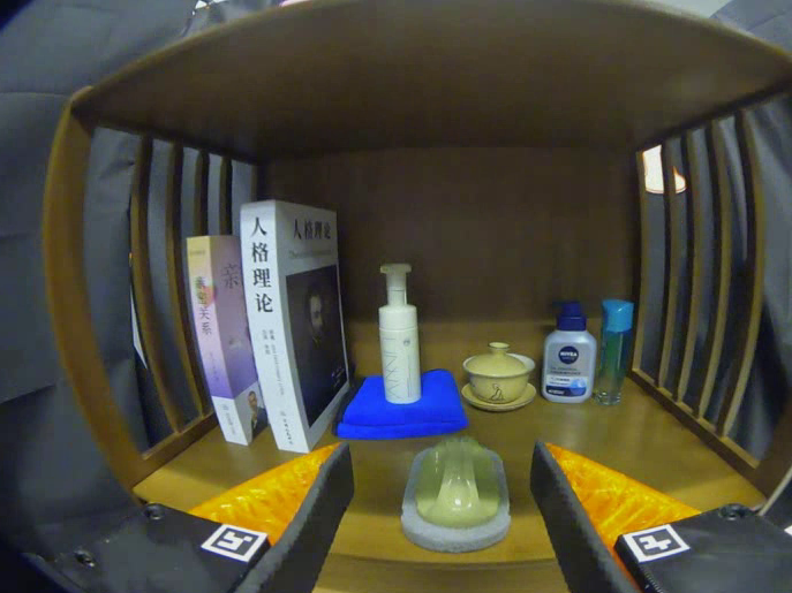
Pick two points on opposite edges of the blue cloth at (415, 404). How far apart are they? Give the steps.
Physical size ≈ 12.3 cm
Edges: (345, 411), (460, 400)
Size in pixels = √((460 - 345)² + (411 - 400)²) = 116 px
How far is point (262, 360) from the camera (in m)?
0.297
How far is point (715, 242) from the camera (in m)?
0.283
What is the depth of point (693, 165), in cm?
30.4
